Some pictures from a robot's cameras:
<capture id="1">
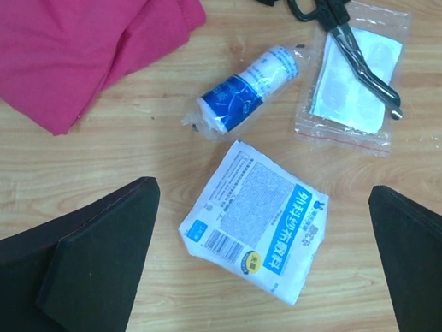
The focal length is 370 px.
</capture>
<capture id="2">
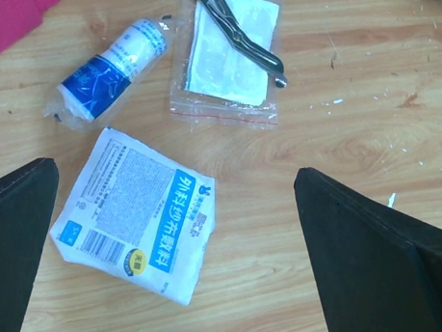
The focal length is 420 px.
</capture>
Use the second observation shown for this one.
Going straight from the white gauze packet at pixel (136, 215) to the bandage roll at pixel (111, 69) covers 10.4 cm.
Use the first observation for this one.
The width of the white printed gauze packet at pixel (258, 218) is 10.7 cm.
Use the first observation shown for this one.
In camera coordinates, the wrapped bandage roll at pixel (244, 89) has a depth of 28.1 cm.
